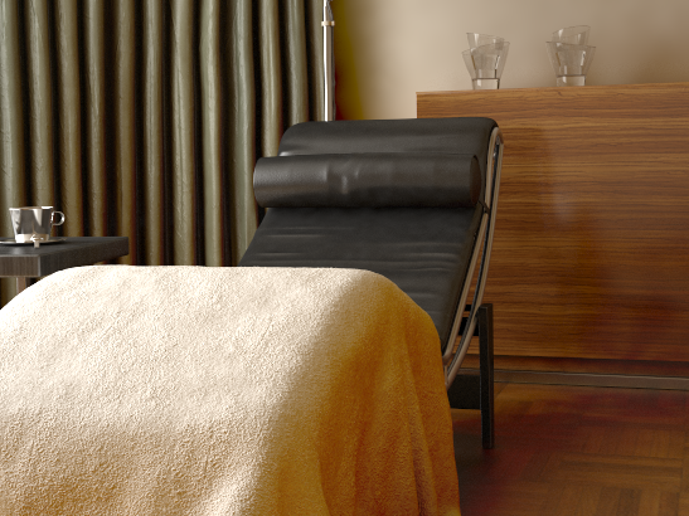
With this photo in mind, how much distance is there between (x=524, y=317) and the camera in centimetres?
339

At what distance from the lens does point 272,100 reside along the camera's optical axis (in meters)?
3.64

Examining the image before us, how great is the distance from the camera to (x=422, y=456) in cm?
186

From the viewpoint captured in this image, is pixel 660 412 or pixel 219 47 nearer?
pixel 660 412

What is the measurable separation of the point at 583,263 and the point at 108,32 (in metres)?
1.64

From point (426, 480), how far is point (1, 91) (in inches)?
78.6

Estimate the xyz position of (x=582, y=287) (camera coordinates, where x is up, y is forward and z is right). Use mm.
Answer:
(-87, 3324, 709)

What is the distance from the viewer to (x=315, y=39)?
12.2ft

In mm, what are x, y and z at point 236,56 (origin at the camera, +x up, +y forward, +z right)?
(663, 3618, -355)

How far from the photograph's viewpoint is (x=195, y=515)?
1.39 metres

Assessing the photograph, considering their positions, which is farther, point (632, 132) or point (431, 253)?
point (632, 132)

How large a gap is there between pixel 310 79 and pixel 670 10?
1208 mm

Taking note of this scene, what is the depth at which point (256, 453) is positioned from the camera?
55.0 inches

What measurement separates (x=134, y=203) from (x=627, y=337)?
1.58 m

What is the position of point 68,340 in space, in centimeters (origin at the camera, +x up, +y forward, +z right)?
(-12, 167, -41)

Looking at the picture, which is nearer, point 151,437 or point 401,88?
point 151,437

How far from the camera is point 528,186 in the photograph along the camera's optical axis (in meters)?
3.35

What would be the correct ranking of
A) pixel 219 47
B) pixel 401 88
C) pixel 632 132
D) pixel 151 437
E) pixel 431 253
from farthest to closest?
pixel 401 88 > pixel 219 47 > pixel 632 132 > pixel 431 253 > pixel 151 437

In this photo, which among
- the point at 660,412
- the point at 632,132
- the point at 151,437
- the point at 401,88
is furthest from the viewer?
the point at 401,88

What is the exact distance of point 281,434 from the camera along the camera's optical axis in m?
1.42

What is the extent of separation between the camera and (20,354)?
1.65 m

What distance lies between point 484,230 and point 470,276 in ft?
0.61

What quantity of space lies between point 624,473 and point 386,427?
908mm
